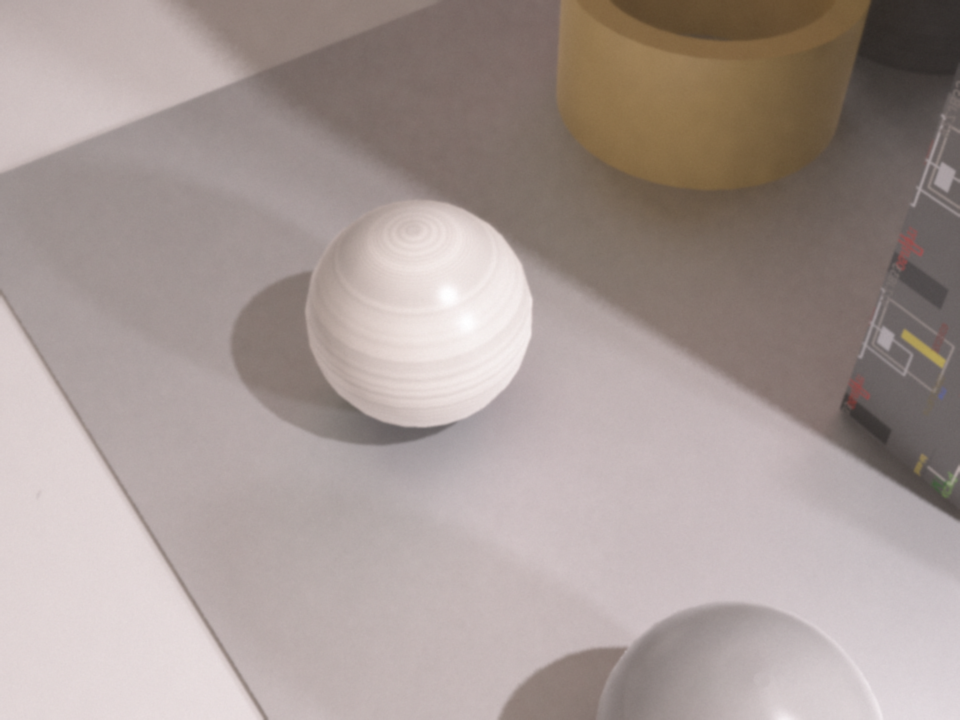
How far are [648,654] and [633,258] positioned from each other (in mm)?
160

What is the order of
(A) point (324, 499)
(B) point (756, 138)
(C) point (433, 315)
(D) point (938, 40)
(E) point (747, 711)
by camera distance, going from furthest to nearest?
(D) point (938, 40), (B) point (756, 138), (A) point (324, 499), (C) point (433, 315), (E) point (747, 711)

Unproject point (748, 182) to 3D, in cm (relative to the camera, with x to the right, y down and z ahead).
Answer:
(8.4, -5.5, 37.7)

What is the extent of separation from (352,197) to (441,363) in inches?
4.49

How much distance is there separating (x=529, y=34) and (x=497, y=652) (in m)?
0.244

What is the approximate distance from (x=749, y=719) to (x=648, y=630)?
0.032 metres

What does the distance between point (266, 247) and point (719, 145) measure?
140mm

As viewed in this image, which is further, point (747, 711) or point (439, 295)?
point (439, 295)

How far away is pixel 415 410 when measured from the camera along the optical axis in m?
0.289

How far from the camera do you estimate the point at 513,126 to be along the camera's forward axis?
1.311ft

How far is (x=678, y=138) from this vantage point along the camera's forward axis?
365 millimetres

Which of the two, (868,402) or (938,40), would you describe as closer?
(868,402)

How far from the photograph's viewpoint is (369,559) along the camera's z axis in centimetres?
29.0

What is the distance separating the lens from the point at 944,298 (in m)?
0.269

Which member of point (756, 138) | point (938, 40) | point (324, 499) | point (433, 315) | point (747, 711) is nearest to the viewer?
point (747, 711)

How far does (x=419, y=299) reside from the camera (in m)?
0.276

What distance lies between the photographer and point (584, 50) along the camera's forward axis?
36.8 cm

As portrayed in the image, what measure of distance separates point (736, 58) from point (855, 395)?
0.103m

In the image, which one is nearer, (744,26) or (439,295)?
(439,295)

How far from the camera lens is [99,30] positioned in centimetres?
44.1

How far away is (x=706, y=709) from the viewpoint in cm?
20.9

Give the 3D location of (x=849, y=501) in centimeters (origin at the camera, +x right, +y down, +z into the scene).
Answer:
(9.2, 3.5, 30.0)

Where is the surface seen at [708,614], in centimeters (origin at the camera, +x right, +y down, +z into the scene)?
(4.3, 4.8, 22.6)
